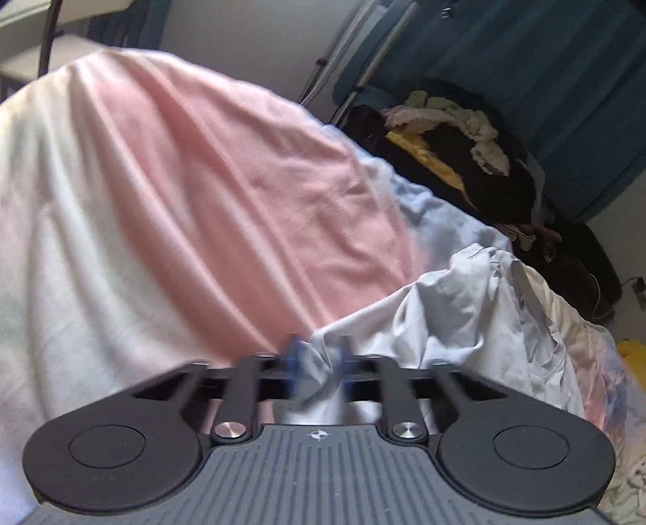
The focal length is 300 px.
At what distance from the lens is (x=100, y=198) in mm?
147

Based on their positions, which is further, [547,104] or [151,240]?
[547,104]

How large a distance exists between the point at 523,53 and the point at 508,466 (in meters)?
1.542

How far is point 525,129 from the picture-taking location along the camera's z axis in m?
1.095

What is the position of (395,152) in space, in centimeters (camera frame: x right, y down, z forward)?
(23.8, -36.5, 87.0)

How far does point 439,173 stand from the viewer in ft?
2.966

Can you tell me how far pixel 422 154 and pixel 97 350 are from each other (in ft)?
3.236

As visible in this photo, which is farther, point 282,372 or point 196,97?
point 196,97

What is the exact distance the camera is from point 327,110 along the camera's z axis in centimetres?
104.4

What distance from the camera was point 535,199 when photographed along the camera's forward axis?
0.993 m

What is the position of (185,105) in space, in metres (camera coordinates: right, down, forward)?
(-0.112, -0.138, 0.208)

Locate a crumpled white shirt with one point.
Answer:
(476, 319)

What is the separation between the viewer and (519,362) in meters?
0.263

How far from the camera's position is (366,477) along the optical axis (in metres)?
0.046

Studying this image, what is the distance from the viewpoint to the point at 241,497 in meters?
0.040

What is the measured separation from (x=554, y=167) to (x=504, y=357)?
1.560m

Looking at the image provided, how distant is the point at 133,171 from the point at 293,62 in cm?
124.7

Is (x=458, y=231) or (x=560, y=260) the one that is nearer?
(x=458, y=231)
